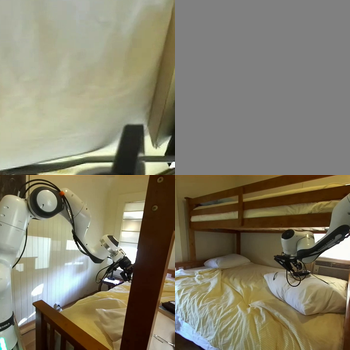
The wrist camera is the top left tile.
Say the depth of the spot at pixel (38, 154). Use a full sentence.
The range from the camera to the spot at pixel (38, 154) is 39.8cm.
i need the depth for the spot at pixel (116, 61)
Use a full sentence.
From the viewpoint of this photo, the spot at pixel (116, 61) is 31.1cm away.
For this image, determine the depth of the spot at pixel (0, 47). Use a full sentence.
The z-distance from the camera to the spot at pixel (0, 47) is 26.3cm.
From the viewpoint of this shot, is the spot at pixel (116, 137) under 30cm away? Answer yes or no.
No.
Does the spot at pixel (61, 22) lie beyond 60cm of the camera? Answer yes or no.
No.
